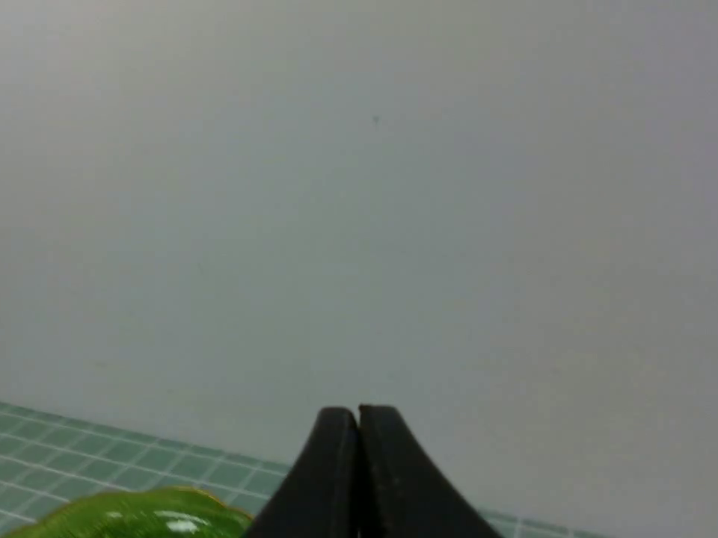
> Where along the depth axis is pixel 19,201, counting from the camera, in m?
Around 0.666 m
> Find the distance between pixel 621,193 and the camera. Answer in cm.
Around 52.7 cm
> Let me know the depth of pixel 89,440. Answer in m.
Around 0.721 m
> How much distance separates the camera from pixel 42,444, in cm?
Around 70.9 cm
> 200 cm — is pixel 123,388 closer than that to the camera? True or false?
True
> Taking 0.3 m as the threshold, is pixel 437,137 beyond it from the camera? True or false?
True
